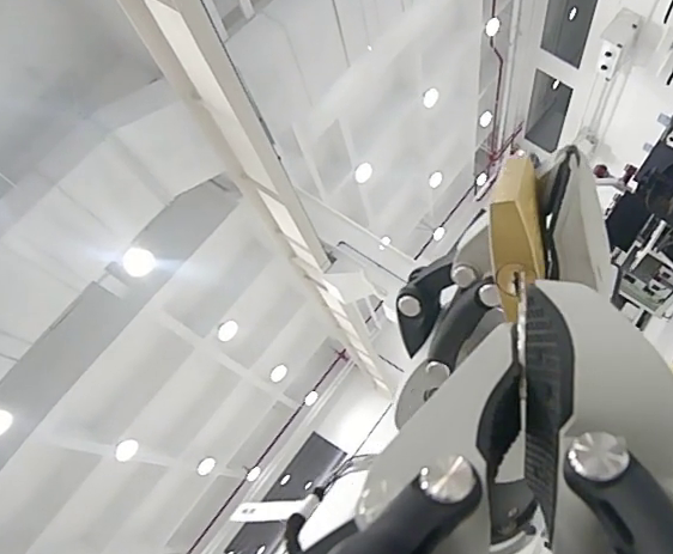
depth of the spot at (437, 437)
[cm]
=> Roughly 10.6 cm.
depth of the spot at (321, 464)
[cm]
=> Roughly 753.6 cm.
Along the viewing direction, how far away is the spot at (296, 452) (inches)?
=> About 303.9 in from the camera.
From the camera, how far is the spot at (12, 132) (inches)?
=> 152.6 in, roughly.
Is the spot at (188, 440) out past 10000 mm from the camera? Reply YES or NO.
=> NO.
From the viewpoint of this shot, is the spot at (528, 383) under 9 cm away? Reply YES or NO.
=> NO.
